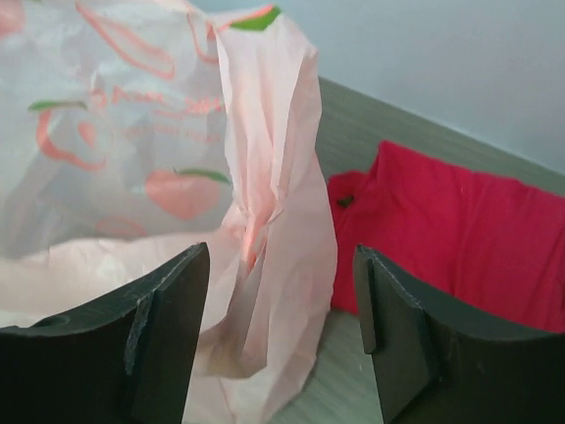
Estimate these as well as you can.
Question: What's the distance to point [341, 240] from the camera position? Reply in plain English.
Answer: Looks like 37.7 centimeters.

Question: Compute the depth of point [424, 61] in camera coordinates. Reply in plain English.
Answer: Approximately 36.6 centimeters.

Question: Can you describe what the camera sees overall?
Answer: A crumpled, whitish plastic bag with reddish and green printing fills much of the left and middle of the view. Behind it to the right is a bright red fabric item on a grey-green surface, with a pale wall beyond. Two dark gripper fingers reach in from the bottom of the picture.

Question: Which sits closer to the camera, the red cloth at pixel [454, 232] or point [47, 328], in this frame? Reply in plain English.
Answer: Pretty sure it's point [47, 328].

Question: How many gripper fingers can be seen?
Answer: Two

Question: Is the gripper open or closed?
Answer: It is open.

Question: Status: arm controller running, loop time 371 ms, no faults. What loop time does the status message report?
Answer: The reported loop time is 371 ms.

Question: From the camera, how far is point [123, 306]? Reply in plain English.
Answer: That's 8.7 centimeters.

